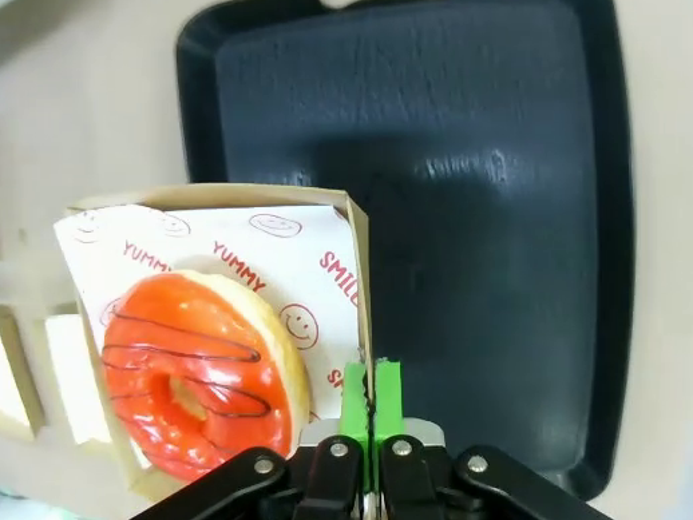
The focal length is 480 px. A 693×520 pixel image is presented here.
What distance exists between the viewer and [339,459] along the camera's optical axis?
0.104m

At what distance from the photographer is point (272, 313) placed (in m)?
0.158

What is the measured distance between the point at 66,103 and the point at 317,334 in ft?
1.130

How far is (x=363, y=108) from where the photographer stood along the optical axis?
30.5cm

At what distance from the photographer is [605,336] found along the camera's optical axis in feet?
0.985

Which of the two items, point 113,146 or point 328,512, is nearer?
point 328,512

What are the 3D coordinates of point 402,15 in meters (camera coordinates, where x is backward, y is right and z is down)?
(-0.287, 0.035, -0.159)

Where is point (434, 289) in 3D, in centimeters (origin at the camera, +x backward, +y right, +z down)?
(-32.3, 5.9, 2.0)

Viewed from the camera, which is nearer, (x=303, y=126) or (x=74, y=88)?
(x=303, y=126)

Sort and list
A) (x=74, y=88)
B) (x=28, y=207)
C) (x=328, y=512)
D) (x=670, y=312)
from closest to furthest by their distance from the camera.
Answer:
1. (x=328, y=512)
2. (x=670, y=312)
3. (x=74, y=88)
4. (x=28, y=207)

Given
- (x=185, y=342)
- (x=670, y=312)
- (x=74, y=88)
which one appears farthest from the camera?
(x=74, y=88)

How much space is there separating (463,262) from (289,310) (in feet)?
0.598

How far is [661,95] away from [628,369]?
0.188m

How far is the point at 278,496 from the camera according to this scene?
0.312 feet

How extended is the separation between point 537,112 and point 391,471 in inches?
10.13

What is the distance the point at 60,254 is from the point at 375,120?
0.306 m

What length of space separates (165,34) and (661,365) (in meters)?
0.453

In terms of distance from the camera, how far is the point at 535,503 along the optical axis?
0.081 meters

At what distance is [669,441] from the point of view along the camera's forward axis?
0.318 meters

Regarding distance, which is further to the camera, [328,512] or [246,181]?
[246,181]

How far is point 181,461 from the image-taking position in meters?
0.169

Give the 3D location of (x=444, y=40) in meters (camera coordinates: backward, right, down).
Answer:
(-0.285, 0.062, -0.141)

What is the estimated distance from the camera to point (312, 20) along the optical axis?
299mm
